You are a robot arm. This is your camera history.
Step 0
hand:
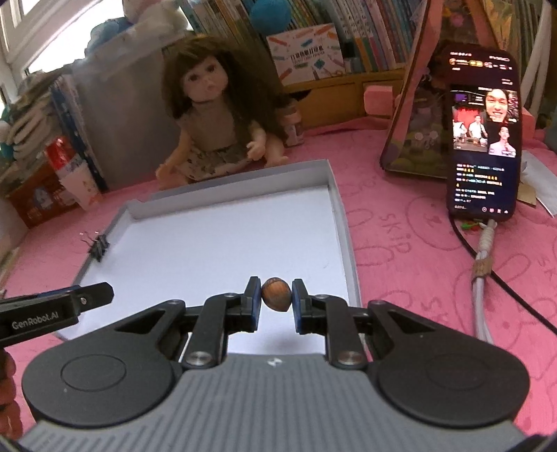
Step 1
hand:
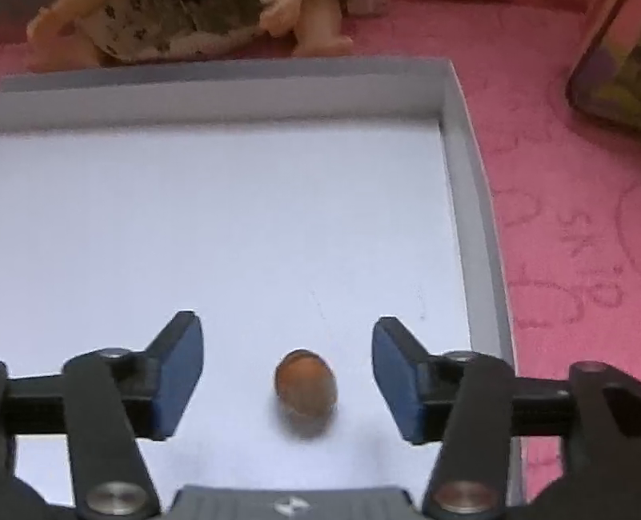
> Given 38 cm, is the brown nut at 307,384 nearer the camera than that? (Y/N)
Y
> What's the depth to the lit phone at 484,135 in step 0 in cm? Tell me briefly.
Close to 17.1 cm.
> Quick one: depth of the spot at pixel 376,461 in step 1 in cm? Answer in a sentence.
I'd estimate 18.0 cm.
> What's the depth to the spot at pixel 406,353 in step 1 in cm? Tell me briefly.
Maybe 11.5 cm.
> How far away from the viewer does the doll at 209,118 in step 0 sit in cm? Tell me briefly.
Around 36.1 cm.
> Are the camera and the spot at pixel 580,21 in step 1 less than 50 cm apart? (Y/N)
Y
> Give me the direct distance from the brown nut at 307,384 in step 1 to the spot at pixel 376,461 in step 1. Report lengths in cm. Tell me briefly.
Around 3.3 cm, point to point.
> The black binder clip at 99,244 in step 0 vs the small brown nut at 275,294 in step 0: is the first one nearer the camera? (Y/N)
N
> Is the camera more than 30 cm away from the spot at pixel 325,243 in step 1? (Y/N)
N
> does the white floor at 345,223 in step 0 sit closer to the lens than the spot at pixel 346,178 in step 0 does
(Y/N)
Y
